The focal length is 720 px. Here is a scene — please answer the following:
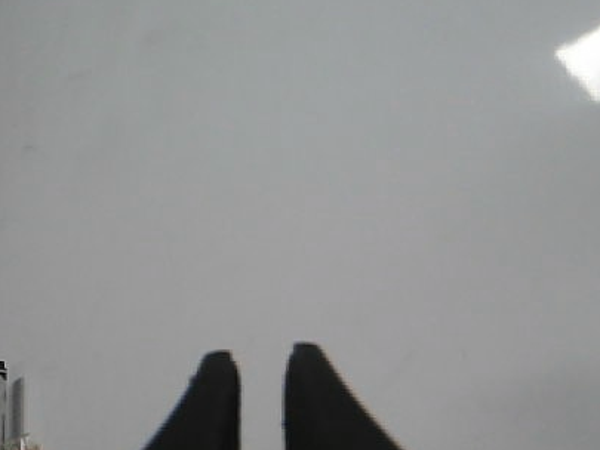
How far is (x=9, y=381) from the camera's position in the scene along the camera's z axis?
45.8 cm

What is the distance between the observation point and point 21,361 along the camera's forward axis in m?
0.455

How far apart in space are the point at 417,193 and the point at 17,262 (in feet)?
1.016

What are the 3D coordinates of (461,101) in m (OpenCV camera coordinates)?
(0.063, -0.048, 0.286)

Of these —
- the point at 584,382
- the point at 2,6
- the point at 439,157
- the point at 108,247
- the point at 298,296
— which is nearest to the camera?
the point at 584,382

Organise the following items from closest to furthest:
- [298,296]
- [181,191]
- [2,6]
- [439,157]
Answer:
[439,157] < [298,296] < [181,191] < [2,6]

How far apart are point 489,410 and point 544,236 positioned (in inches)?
2.45

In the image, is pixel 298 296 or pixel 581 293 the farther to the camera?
pixel 298 296

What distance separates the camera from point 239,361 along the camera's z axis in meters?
0.107

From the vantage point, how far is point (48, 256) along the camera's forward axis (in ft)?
1.508

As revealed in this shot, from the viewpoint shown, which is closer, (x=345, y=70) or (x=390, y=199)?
(x=390, y=199)

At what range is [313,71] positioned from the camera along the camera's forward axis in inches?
13.45

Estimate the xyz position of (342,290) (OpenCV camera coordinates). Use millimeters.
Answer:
(18, 27, 303)

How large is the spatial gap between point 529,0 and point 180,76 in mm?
205

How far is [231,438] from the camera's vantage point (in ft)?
0.281

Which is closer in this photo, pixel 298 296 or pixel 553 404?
pixel 553 404

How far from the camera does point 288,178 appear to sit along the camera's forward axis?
0.337 m

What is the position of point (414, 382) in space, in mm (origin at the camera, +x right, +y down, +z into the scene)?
(42, 58, 273)

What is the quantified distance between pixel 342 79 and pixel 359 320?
0.110 m

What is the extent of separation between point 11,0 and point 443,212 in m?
0.466

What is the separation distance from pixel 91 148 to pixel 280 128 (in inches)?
6.48

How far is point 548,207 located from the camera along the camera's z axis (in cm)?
25.4

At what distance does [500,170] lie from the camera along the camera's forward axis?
269 mm
